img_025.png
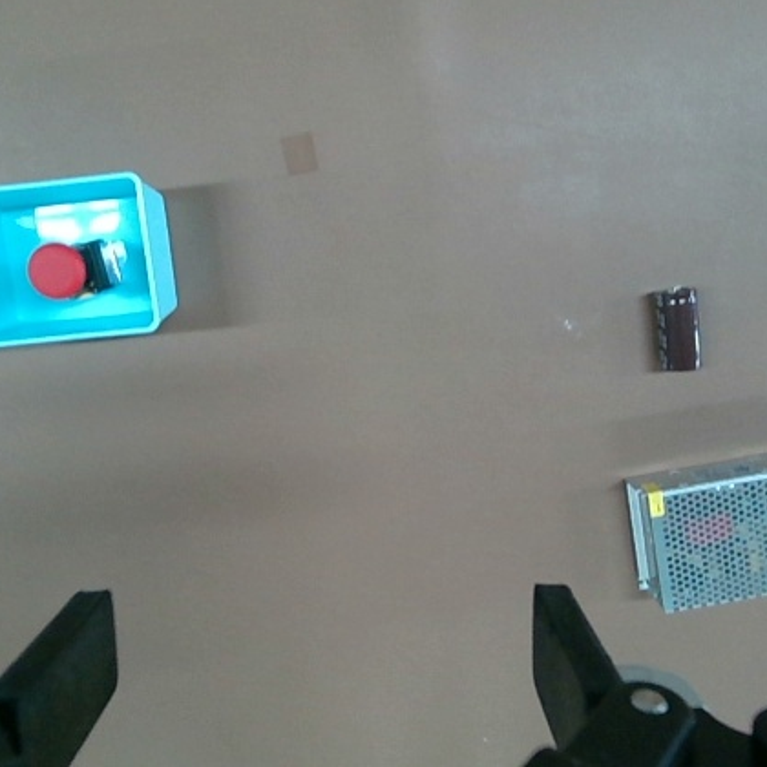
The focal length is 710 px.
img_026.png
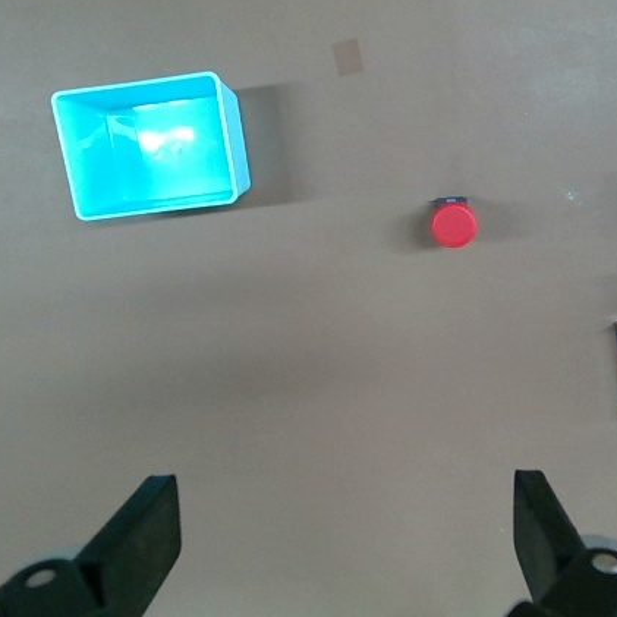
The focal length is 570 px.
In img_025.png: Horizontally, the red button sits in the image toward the left.
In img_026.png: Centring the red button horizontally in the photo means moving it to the left.
